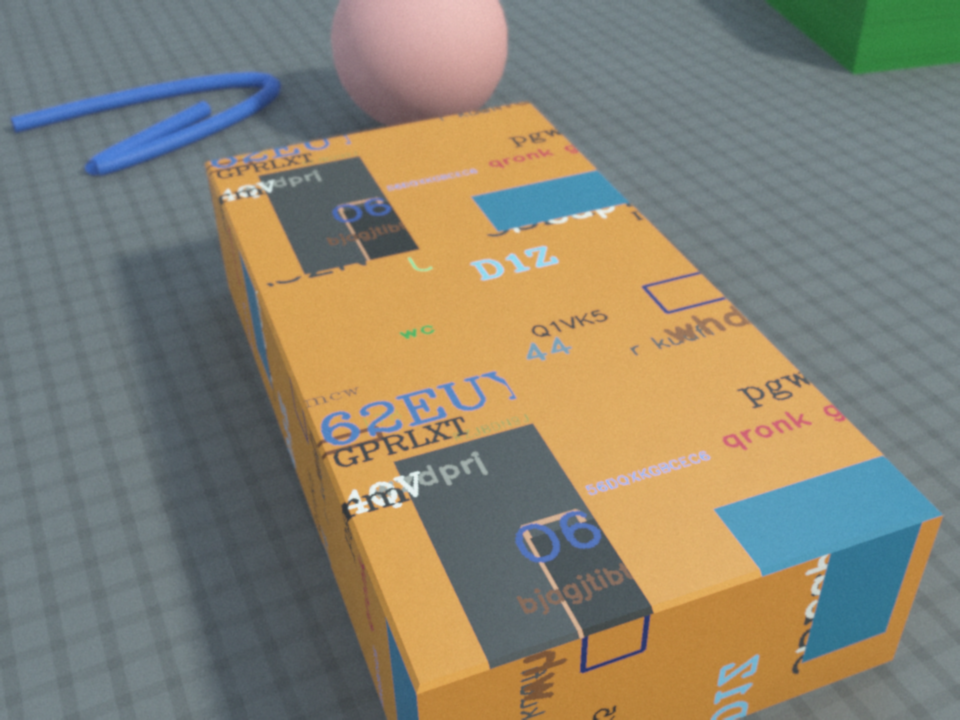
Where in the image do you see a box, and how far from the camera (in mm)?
(552, 437), 185 mm

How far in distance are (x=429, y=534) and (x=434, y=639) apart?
0.065 ft

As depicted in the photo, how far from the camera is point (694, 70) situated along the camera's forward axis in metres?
0.398

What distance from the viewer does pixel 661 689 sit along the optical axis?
16.9cm

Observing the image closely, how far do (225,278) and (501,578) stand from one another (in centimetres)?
16.2

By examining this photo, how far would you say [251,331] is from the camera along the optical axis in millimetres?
256

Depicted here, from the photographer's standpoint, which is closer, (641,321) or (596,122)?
(641,321)

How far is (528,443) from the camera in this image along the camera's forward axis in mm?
184

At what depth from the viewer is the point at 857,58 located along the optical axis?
388 millimetres

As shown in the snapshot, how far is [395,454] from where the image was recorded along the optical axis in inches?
7.18

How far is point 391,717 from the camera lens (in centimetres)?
17.9

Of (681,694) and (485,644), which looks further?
(681,694)

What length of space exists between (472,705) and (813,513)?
0.061m

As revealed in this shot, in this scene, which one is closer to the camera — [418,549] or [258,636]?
[418,549]

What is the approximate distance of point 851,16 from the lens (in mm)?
387

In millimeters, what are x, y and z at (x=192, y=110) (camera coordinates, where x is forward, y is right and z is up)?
(368, -98, 85)

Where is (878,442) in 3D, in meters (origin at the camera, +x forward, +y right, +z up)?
(0.239, 0.088, -0.018)

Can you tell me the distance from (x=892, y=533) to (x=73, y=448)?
172 mm
